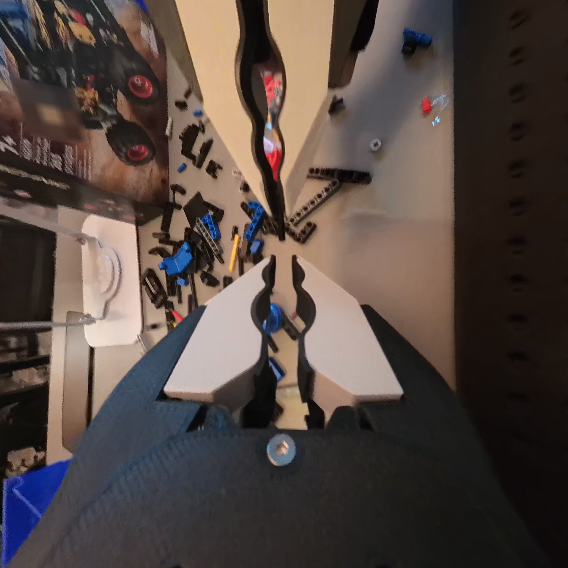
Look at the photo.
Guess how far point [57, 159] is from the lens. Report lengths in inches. around 8.7 inches
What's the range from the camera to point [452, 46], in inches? around 6.7 inches
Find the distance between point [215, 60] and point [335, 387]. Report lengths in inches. around 5.4 inches
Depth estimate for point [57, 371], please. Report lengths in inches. around 18.5 inches
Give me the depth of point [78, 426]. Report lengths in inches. around 16.5 inches
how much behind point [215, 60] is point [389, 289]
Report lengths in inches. around 3.3 inches
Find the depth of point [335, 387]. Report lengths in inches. around 2.6 inches
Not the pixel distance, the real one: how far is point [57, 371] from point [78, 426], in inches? around 5.0 inches
